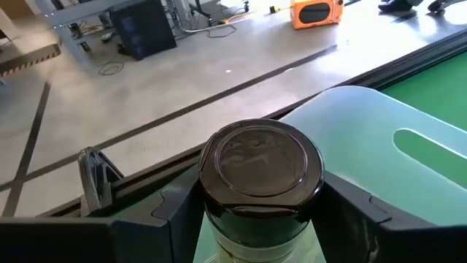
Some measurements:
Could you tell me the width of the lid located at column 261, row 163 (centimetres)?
4 cm
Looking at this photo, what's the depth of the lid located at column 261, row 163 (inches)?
3 in
